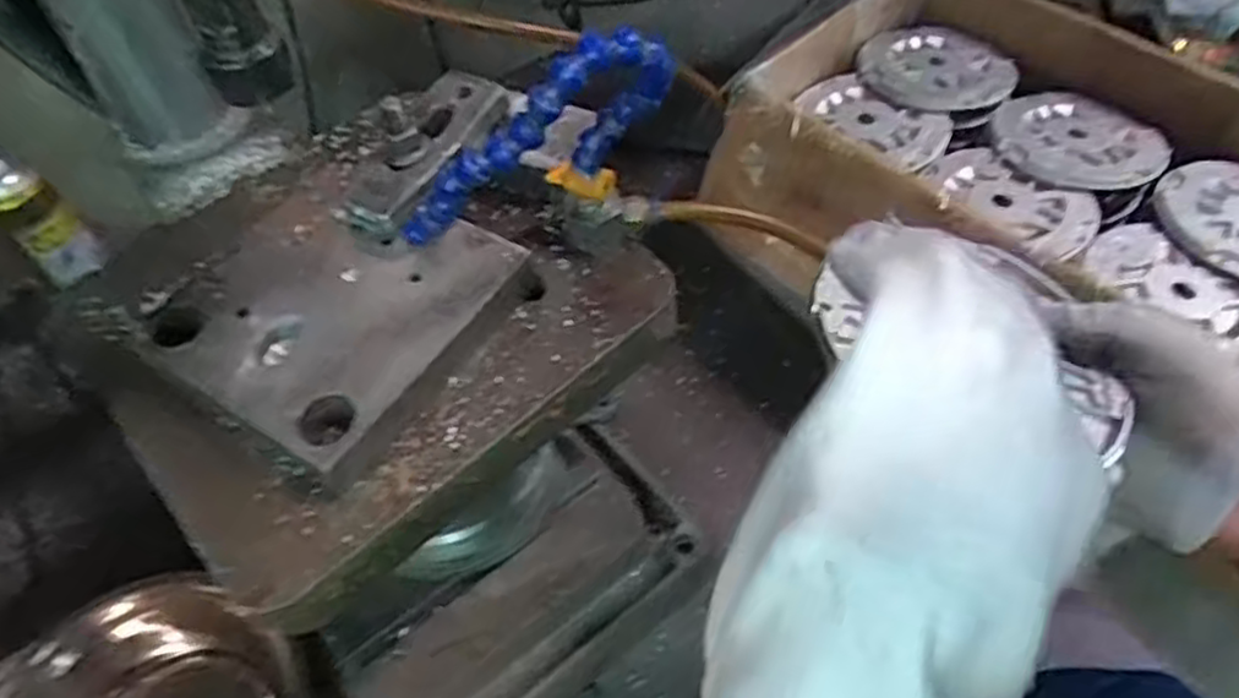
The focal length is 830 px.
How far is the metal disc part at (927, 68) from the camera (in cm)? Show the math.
Edges: (855, 68), (1017, 69)
Real size ~ 15.0 cm
Size in pixels = sqrt((1017 - 855)**2 + (69 - 68)**2) = 162 px
Distance = focal length * real size / size in pixels = 830 * 15.0 / 162 = 76.9 cm
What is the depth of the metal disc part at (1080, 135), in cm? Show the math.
Edges: (991, 117), (1164, 171)
Real size ~ 15.2 cm
Size in pixels = sqrt((1164 - 991)**2 + (171 - 117)**2) = 181 px
Distance = focal length * real size / size in pixels = 830 * 15.2 / 181 = 69.7 cm
